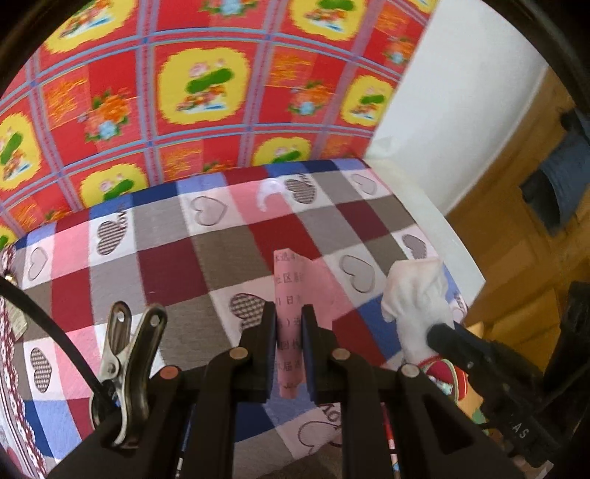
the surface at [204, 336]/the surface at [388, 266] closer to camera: The surface at [204, 336]
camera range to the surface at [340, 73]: 268 millimeters
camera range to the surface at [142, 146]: 239 millimeters
